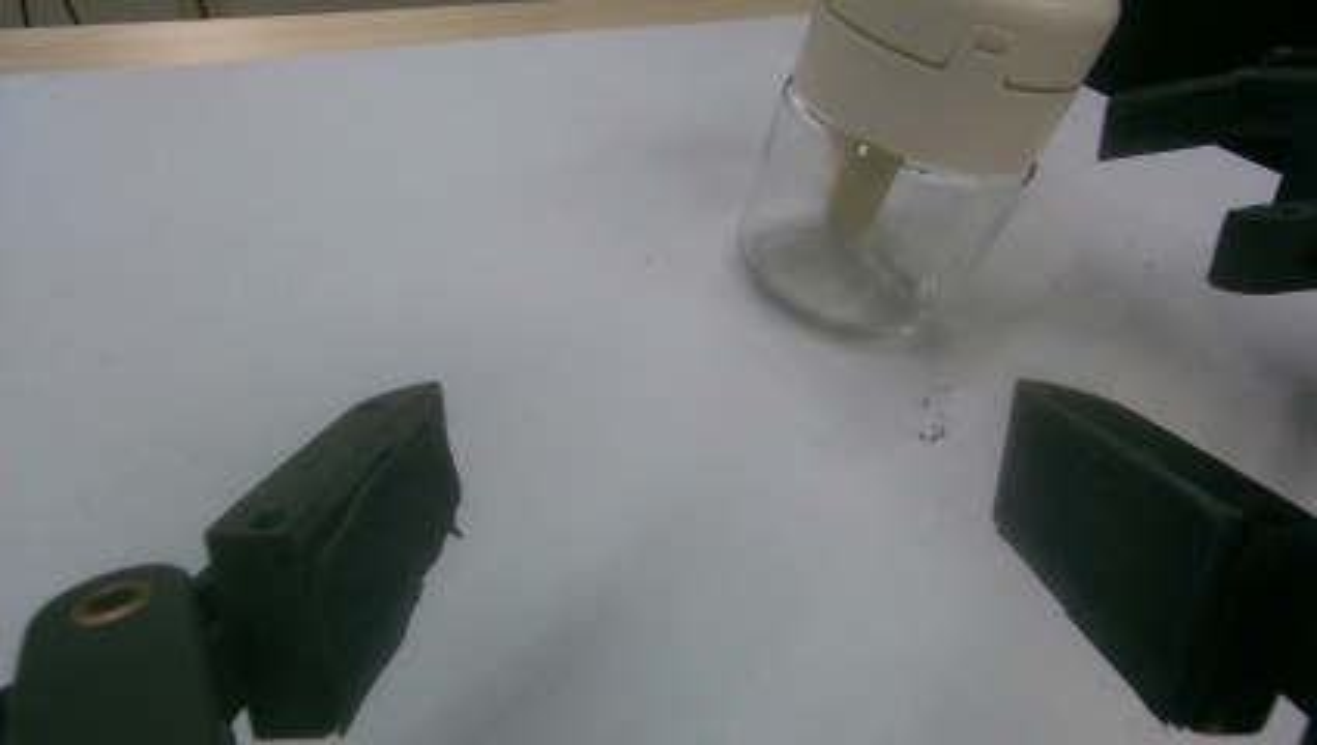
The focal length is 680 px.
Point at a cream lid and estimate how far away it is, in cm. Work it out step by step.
Pixel: (945, 79)
Endpoints: (799, 86), (1076, 86)
Size in the image = 1076 - 799 = 277 px
Actual size: about 7.4 cm
Distance from the camera = focal length * actual size / size in the image = 680 * 7.4 / 277 = 18.2 cm
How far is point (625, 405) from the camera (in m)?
0.201
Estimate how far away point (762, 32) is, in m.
0.455
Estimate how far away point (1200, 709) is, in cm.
6.5
